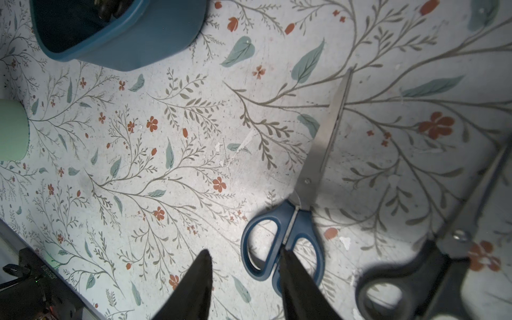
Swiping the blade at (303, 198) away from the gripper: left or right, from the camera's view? right
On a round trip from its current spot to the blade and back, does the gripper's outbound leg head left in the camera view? no
